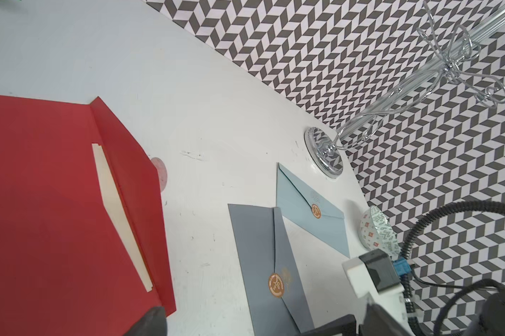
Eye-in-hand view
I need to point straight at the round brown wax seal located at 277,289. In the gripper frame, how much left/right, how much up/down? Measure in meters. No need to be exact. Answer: Right by 0.03 meters and down by 0.19 meters
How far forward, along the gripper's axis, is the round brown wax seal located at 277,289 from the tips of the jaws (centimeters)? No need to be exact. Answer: 17 centimeters
